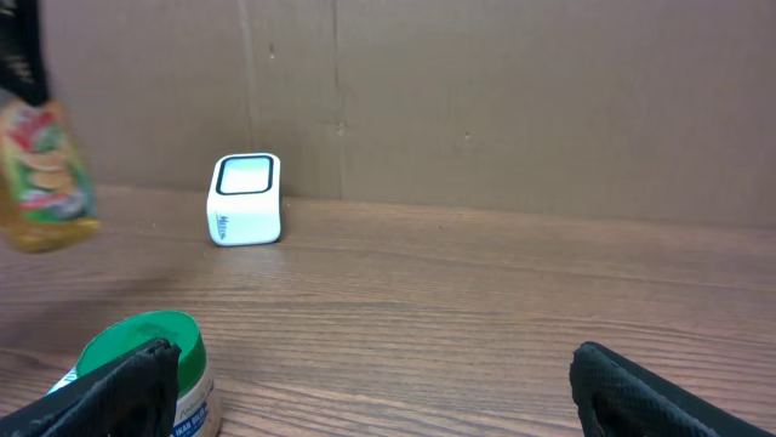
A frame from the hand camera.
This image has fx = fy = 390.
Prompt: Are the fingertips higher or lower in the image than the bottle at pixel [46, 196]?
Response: Lower.

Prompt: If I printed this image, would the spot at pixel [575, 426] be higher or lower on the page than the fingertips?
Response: Lower.

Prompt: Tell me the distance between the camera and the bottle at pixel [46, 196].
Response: 11.3 inches.

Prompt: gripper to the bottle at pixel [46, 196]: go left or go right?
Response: Left.

